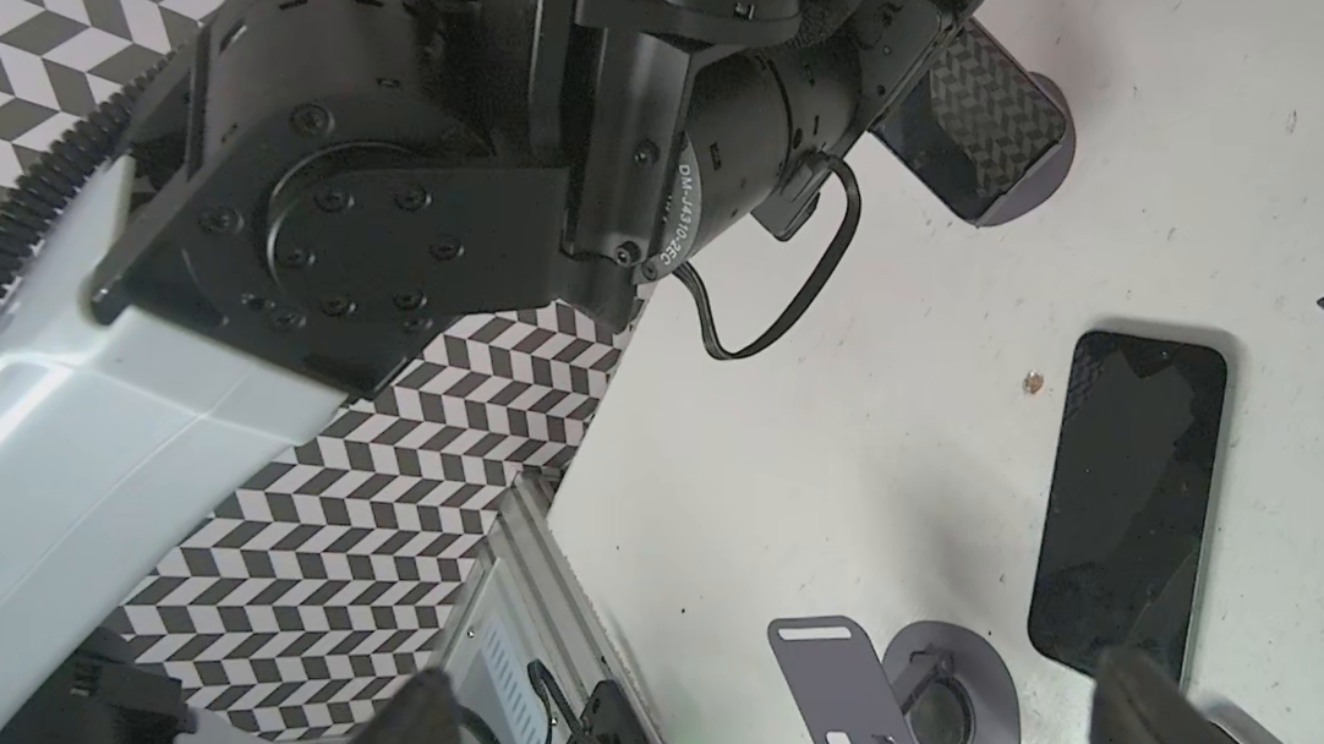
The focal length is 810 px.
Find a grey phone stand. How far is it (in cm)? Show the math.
Location: (926, 685)
Edges: (804, 718), (1018, 718)
Span in the image = 1018 - 804 = 214 px
Actual span: about 10.5 cm
Depth = focal length * actual span / span in the image = 810 * 10.5 / 214 = 39.7 cm
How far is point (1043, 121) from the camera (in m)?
0.402
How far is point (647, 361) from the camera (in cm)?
65.6
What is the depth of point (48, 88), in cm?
46.2
